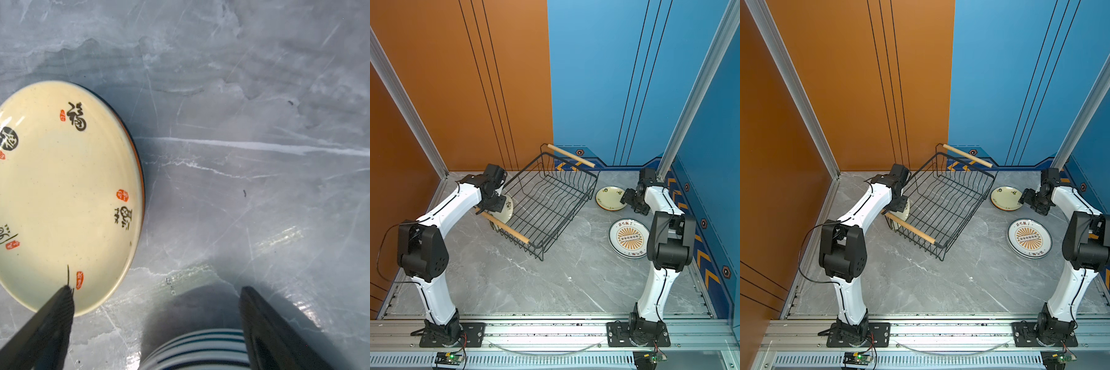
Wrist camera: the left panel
The lettered plate seen at (55, 192) relative to the end effector axis, up/down, as seen from the wrist camera? Report lengths in mm. Just the number. Count down as positive. -5
To grab the lettered plate seen at (55, 192), do I steer left or right? left
Would moving the gripper 37 millimeters in its pointing direction leave it still before the lettered plate seen at (55, 192)? yes
